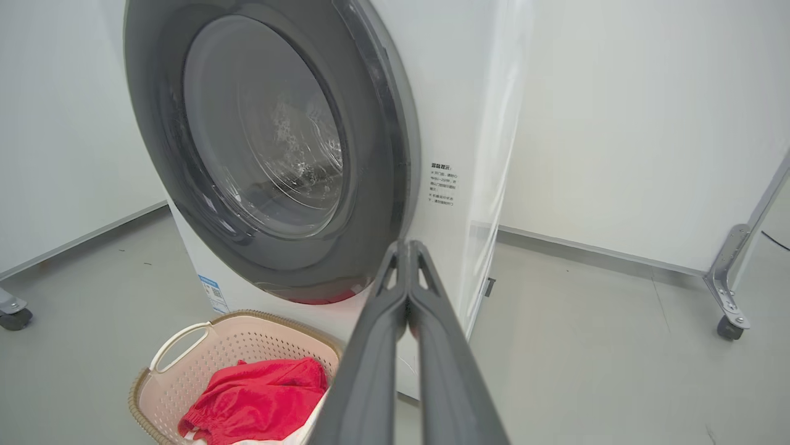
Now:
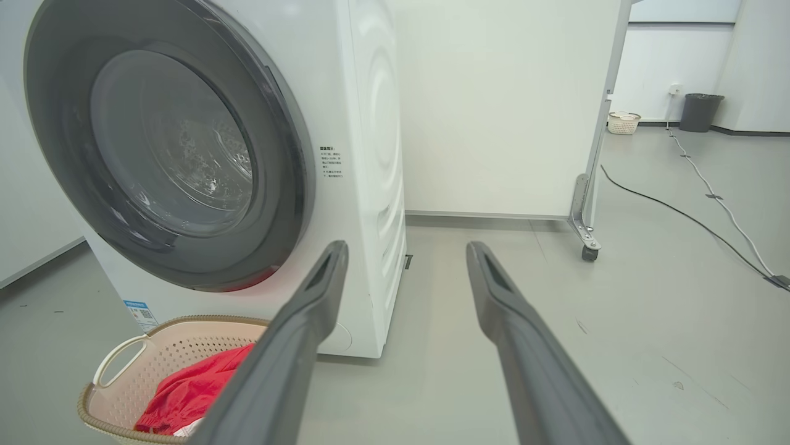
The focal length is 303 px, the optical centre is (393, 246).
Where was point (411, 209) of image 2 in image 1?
[504, 225]
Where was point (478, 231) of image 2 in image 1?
[580, 265]
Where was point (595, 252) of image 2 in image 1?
[739, 330]
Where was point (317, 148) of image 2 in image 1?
[428, 162]
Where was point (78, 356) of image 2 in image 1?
[153, 315]
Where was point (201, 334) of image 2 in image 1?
[262, 332]
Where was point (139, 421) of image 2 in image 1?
[186, 416]
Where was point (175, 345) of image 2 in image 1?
[236, 336]
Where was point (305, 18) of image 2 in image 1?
out of view
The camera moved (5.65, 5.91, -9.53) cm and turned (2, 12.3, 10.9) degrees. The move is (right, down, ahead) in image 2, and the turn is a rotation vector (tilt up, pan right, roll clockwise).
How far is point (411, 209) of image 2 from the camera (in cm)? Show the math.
Match in image 1: (504, 225)
Lens distortion: small
Without the rotation = (504, 225) rotated by (-2, -12.3, -10.9) degrees = (430, 223)
Parallax in x = 430 − 411 = 19 px
Pixels from centre = 430 − 393 = 37 px
Depth = (focal length × move right − pixels from centre × move ahead) ÷ parallax = (303 × 5.65 − 37 × (-9.53)) ÷ 19 = (1711.95 − (-352.61)) ÷ 19 = 2064.56 ÷ 19 = 108.7 cm
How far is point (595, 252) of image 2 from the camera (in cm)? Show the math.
Match in image 1: (739, 330)
Lens distortion: too large to triangulate
Depth by eye ≈ 87.9 cm
